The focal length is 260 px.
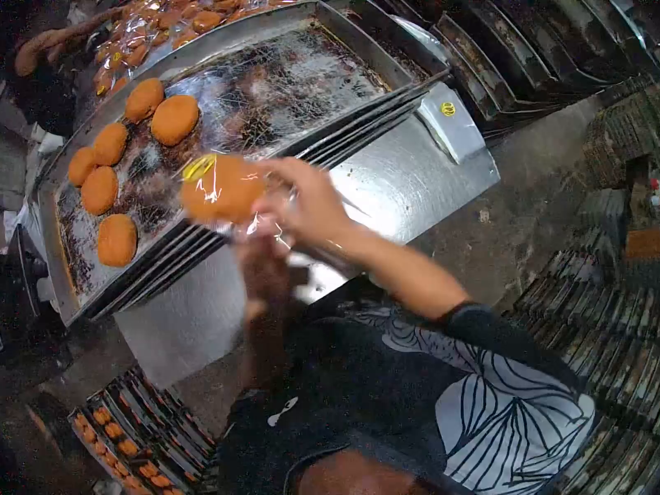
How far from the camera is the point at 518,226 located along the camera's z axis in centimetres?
140.1

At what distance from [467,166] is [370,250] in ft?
1.626

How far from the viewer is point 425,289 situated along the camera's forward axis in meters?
0.320

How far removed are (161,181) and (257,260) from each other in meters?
0.283

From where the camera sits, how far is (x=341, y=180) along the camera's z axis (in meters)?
0.581

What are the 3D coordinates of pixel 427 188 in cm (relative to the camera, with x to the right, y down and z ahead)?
(23.8, -14.7, 58.4)

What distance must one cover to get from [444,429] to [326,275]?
0.436m

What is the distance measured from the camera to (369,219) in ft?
1.927

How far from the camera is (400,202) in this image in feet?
1.914

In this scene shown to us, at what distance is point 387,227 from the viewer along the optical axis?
1.921 ft

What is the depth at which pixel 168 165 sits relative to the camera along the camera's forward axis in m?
0.372

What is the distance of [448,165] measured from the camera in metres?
0.589

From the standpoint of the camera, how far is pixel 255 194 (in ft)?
0.826

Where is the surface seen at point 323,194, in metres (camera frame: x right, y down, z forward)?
(-0.007, -0.055, 0.261)

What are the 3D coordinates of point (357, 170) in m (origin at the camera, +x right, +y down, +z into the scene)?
(0.064, -0.181, 0.580)
